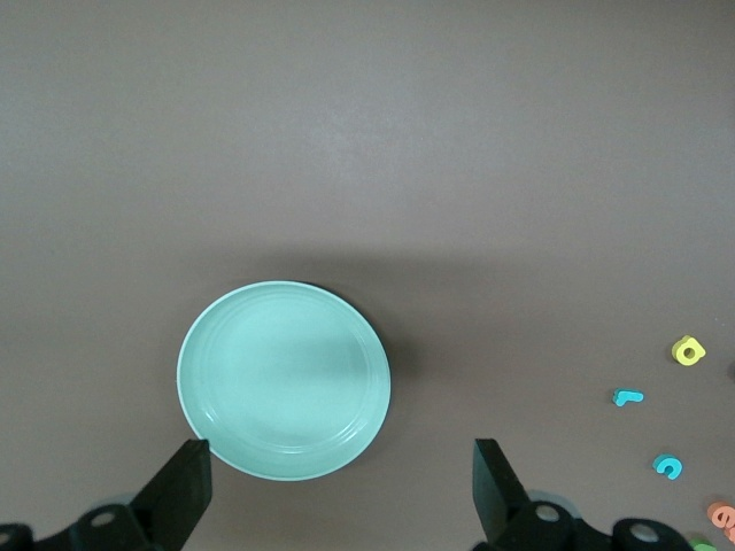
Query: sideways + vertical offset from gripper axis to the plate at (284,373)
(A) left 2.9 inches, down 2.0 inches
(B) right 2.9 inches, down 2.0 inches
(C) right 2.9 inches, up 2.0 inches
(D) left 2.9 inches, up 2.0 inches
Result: A
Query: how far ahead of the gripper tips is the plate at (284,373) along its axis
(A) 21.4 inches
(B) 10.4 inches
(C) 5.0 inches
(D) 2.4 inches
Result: B
